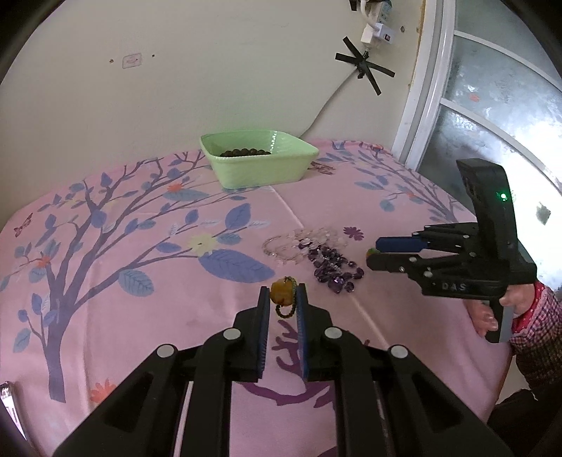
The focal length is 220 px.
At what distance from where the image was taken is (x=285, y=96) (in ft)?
1.25

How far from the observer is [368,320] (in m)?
0.17

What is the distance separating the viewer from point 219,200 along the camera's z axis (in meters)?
0.27

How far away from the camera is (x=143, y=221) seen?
8.81 inches

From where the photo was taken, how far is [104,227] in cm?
20.6

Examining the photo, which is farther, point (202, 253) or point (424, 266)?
point (202, 253)

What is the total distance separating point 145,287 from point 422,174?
781mm

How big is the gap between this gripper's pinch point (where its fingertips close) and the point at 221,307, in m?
0.06

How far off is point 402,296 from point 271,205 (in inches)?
7.48

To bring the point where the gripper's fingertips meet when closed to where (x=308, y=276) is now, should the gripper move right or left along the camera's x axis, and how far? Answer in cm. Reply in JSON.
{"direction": "right", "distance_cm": 2.6}

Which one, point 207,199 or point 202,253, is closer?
point 202,253

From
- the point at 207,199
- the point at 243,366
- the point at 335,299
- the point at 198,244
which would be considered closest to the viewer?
the point at 243,366

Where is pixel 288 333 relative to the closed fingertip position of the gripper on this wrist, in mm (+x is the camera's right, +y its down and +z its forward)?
(5, 37, 24)

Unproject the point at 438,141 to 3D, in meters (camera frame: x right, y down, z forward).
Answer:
(0.497, -0.312, 0.498)

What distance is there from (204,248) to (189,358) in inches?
5.89

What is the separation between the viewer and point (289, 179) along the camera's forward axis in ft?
1.08

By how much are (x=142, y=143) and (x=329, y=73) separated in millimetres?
427

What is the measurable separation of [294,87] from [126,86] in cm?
33.2

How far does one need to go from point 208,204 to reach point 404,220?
287 mm

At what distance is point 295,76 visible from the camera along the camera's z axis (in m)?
0.36

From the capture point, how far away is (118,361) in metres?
0.11

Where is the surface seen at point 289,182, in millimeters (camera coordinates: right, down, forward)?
(13, -89, 332)

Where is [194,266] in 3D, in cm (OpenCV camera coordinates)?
(-8.1, 2.6, 18.7)

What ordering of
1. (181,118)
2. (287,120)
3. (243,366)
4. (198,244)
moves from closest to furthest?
(243,366), (198,244), (181,118), (287,120)

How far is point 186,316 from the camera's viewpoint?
15.1 centimetres

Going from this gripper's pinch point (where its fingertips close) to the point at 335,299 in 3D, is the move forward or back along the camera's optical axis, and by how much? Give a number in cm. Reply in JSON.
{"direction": "forward", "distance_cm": 5.2}

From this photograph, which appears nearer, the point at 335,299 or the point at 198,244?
the point at 335,299
